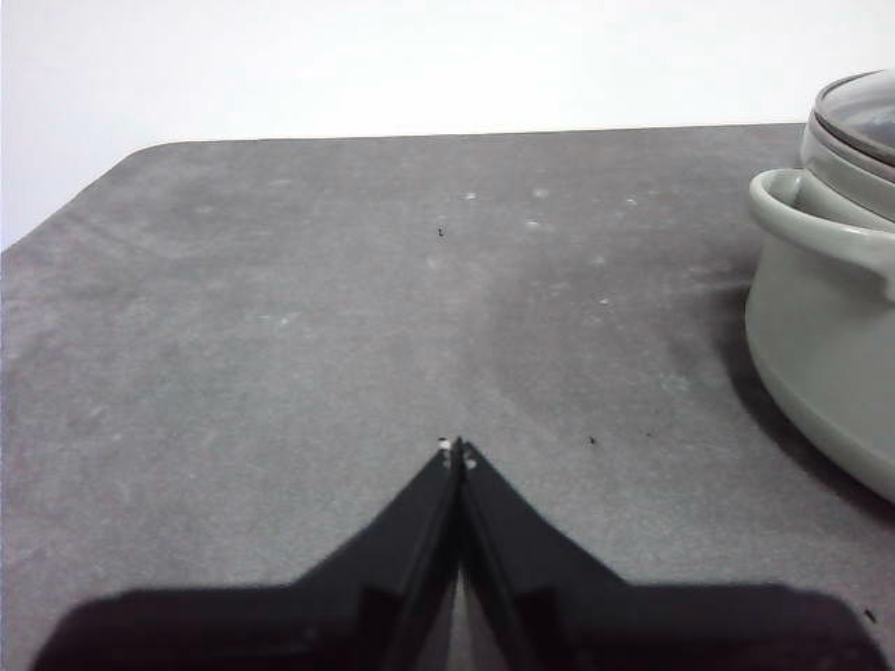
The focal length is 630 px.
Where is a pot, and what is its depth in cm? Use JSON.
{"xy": [824, 348], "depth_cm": 25.9}
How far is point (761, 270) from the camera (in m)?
0.320
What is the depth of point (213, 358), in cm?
37.9
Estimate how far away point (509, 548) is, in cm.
8.7
